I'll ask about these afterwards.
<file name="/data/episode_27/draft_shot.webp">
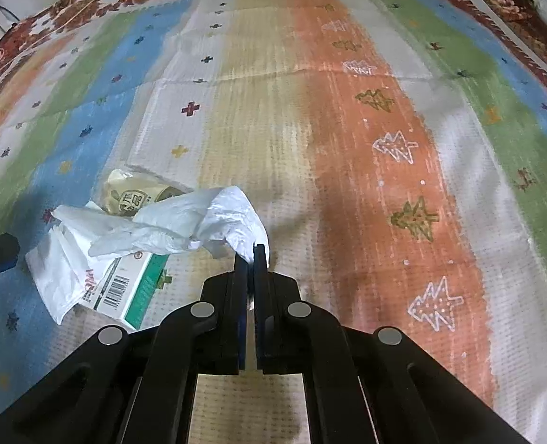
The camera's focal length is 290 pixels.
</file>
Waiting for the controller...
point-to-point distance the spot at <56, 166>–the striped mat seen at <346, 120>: 31.5 cm
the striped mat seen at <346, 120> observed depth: 25.4 cm
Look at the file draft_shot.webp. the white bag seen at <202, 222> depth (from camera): 12.7 cm
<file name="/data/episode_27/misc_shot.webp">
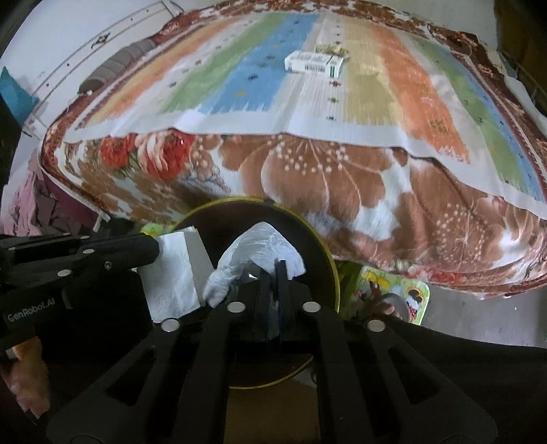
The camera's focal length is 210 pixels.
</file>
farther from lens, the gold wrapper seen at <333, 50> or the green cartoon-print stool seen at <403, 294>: the green cartoon-print stool
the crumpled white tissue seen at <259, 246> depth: 12.8 cm
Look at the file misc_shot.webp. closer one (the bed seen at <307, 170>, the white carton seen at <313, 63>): the bed
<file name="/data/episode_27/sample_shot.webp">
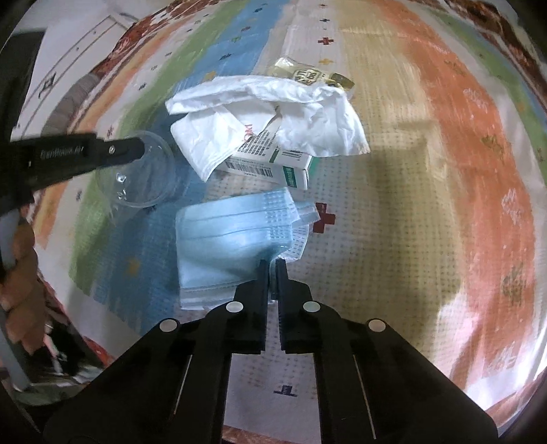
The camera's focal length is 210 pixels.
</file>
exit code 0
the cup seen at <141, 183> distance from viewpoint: 17.7 cm
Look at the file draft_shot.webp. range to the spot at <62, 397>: 4.5 cm
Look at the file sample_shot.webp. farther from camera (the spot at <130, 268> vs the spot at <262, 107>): the spot at <130, 268>
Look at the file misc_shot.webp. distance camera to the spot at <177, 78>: 36.7 cm
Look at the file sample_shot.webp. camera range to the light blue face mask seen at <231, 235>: 12.3 cm
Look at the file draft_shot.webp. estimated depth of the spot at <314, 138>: 24.6 cm
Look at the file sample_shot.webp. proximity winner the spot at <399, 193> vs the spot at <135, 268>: the spot at <399, 193>
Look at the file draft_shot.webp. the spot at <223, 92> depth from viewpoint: 28.8 cm
